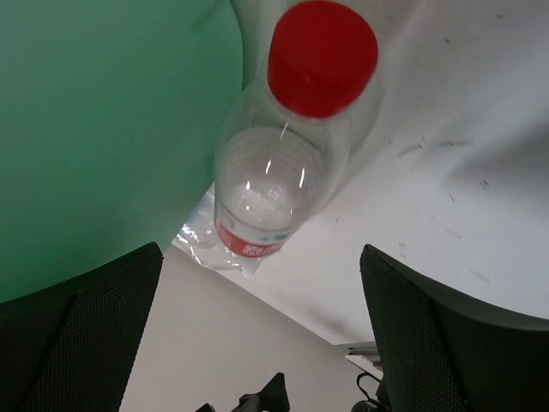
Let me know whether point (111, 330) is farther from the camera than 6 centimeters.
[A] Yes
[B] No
A

